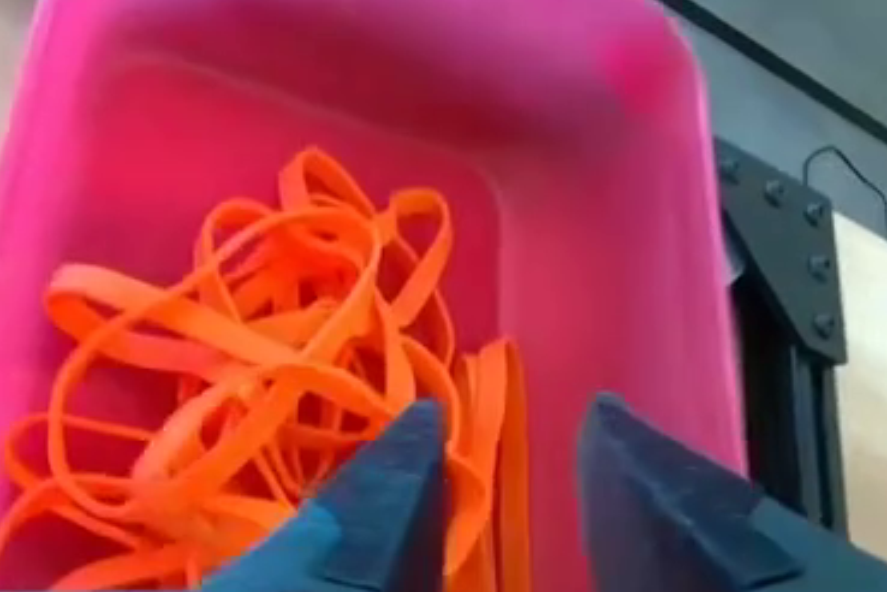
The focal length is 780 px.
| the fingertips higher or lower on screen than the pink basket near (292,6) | Lower. |
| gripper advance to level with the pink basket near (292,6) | 3.1in. |
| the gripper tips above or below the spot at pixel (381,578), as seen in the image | Above. |
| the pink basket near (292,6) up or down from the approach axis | Up. |
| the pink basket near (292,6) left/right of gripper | Left. |
